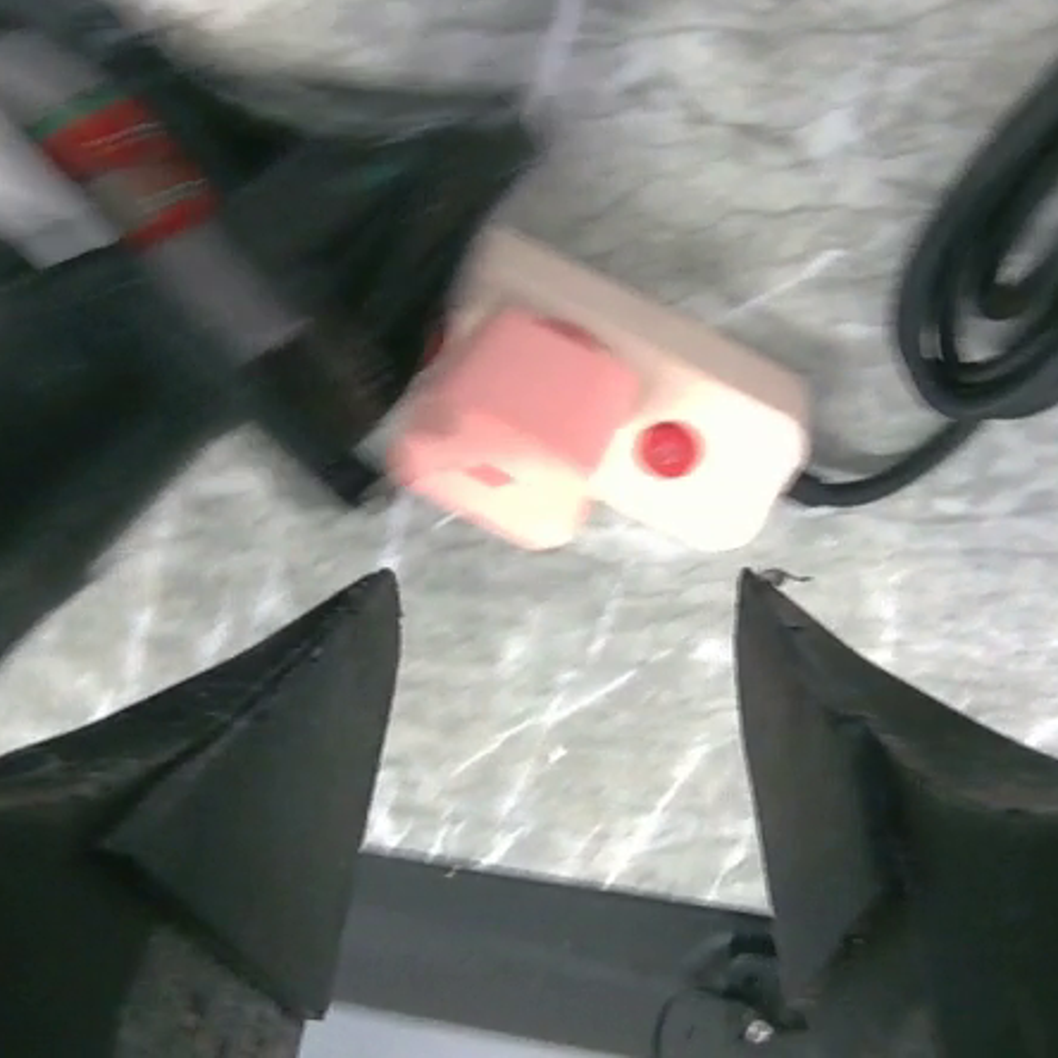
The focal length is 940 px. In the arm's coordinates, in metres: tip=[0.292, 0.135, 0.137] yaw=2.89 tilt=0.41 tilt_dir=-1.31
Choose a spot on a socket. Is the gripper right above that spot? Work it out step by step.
Socket: pixel (713, 446)
Spot straight below the gripper: (665, 354)
Error right in the picture ≈ 0.014 m
Error up in the picture ≈ -0.023 m
Picture right, in the arm's axes = (cos(yaw), sin(yaw)) = (cos(2.89), sin(2.89)) = (-0.969, 0.249)
Picture up, in the arm's axes = (-sin(yaw), cos(yaw)) = (-0.249, -0.969)
Move = error right * picture right + error up * picture up = 0.014 * (-0.969, 0.249) + (-0.023) * (-0.249, -0.969) = (-0.008, 0.026) m
New position = tip + move = (0.292, 0.135) + (-0.008, 0.026) = (0.284, 0.161) m
Distance to move = sqrt((-0.008)^2 + 0.026^2) = 0.027 m
Lined up (within 0.02 m)? 0.027 >= 0.02, so no
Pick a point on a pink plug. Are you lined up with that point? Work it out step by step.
Pink plug: pixel (511, 418)
Spot straight below the gripper: (665, 354)
Error right in the picture ≈ -0.025 m
Error up in the picture ≈ 0.003 m
Picture right, in the arm's axes = (cos(yaw), sin(yaw)) = (cos(2.89), sin(2.89)) = (-0.969, 0.249)
Picture up, in the arm's axes = (-sin(yaw), cos(yaw)) = (-0.249, -0.969)
Move = error right * picture right + error up * picture up = -0.025 * (-0.969, 0.249) + 0.003 * (-0.249, -0.969) = (0.023, -0.009) m
New position = tip + move = (0.292, 0.135) + (0.023, -0.009) = (0.315, 0.126) m
Distance to move = sqrt(0.023^2 + (-0.009)^2) = 0.025 m
Lined up (within 0.02 m)? 0.025 >= 0.02, so no
